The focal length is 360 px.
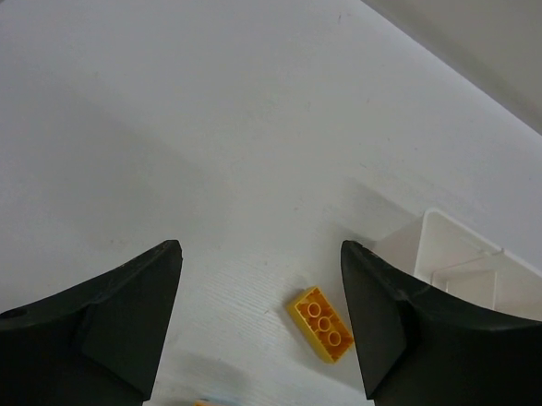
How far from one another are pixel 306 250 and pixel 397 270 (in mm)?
264

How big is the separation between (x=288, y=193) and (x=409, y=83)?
284 mm

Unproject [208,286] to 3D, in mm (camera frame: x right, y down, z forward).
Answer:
(-56, 74, 321)

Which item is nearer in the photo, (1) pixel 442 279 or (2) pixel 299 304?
(2) pixel 299 304

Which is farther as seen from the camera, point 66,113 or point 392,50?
point 392,50

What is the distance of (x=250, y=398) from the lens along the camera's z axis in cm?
30.2

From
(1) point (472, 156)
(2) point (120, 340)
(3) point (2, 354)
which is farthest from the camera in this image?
(1) point (472, 156)

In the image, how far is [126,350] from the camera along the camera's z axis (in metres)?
0.095

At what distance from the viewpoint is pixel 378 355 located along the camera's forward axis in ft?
0.323

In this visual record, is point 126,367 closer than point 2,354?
No

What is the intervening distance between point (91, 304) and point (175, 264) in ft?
0.200

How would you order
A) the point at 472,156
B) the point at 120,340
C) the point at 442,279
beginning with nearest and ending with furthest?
the point at 120,340, the point at 442,279, the point at 472,156

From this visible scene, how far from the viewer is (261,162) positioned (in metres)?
0.384

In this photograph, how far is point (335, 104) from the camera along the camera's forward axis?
1.486 ft

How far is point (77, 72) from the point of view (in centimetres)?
34.3

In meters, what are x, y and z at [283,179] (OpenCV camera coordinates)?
(0.014, -0.025, 0.388)

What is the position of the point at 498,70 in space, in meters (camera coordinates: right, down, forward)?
(0.374, -0.218, 0.582)

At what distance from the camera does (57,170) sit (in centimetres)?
30.8

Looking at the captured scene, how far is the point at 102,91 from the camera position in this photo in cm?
34.6

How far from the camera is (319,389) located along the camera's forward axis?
326 millimetres

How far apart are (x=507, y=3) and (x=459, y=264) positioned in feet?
1.276

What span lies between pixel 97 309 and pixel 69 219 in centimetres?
25.2

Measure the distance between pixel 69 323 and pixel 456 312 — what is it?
7.8cm
